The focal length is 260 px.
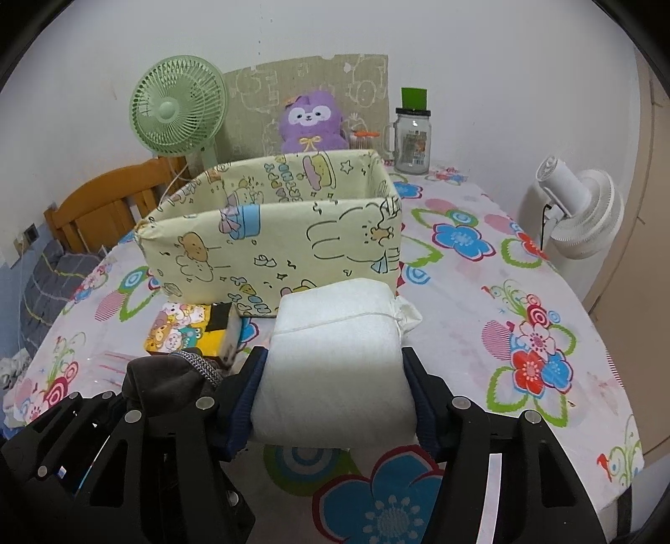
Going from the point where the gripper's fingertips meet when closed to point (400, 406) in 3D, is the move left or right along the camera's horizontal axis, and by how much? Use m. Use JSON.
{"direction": "right", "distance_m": 0.023}

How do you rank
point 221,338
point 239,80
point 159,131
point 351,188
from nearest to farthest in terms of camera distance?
point 221,338
point 351,188
point 159,131
point 239,80

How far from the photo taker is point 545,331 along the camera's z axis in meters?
0.167

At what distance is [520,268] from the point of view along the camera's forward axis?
0.766 feet

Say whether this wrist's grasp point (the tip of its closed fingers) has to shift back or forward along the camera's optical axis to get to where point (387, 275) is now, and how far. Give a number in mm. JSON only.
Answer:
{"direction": "forward", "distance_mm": 40}

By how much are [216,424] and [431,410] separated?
69 millimetres

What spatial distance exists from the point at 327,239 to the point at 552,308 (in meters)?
0.228

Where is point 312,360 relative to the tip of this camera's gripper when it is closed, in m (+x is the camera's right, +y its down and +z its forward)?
(-0.010, -0.006, -0.025)

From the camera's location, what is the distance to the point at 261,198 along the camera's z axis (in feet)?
0.913

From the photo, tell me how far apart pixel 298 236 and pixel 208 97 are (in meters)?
0.402

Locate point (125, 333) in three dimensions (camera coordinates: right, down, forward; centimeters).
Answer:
(-21.4, 4.9, 20.0)

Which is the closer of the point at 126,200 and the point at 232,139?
the point at 232,139

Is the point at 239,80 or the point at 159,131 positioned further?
the point at 239,80

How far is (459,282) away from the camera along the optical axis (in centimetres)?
22.4

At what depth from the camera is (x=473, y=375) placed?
0.153 m

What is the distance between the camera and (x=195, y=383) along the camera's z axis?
0.107 m

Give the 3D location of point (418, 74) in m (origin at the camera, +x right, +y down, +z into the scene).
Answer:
(0.201, -0.501, 0.430)

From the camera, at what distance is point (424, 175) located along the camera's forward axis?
470mm

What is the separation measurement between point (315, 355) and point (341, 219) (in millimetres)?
75

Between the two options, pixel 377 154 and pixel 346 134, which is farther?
pixel 346 134

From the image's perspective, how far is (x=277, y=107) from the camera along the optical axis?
19.90 inches

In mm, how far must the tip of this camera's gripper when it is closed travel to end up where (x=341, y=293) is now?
34

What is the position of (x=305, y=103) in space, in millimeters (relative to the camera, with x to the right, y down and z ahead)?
(-60, -400, 459)

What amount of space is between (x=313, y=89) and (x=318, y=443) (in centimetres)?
65.4

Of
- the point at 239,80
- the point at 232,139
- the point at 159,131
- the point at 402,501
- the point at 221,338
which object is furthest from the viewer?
the point at 232,139

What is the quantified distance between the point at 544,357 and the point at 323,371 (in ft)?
0.595

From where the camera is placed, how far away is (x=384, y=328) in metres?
0.112
